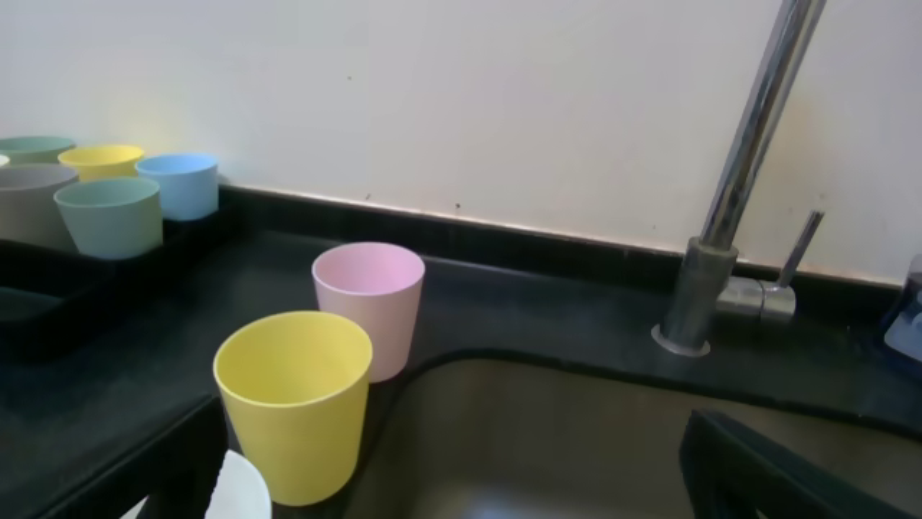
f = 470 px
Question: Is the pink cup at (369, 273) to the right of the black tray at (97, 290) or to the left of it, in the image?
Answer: right

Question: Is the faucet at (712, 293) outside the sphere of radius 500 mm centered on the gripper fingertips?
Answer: no

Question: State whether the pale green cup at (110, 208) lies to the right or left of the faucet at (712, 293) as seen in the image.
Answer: left

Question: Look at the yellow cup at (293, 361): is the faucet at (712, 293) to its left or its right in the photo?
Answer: right

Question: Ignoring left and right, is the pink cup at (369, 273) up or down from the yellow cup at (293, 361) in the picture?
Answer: up

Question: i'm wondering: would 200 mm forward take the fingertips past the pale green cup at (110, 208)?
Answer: no

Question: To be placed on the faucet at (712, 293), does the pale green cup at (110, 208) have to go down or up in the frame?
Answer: down

